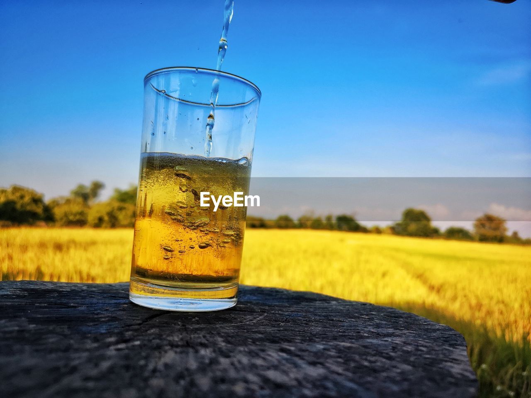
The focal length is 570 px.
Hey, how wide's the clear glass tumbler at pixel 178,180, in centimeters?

5.9 centimeters.

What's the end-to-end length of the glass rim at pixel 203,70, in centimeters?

6.1 centimeters.

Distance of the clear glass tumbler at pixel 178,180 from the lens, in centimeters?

31.2 centimeters.

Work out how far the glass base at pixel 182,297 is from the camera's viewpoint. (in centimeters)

31.2 centimeters.

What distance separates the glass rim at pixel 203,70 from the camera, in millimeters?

316 millimeters.

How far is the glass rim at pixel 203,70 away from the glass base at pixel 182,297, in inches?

4.9 inches.

